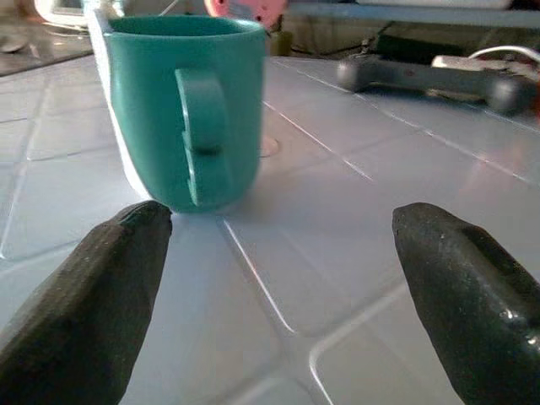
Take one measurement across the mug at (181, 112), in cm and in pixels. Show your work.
Real span: about 6.7 cm
Opposite edges: (110, 109), (262, 117)
Apparent span = sqrt((262 - 110)^2 + (117 - 109)^2) = 152 px
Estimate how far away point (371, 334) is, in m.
0.127
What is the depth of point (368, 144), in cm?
27.7
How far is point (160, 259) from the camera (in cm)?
8.8
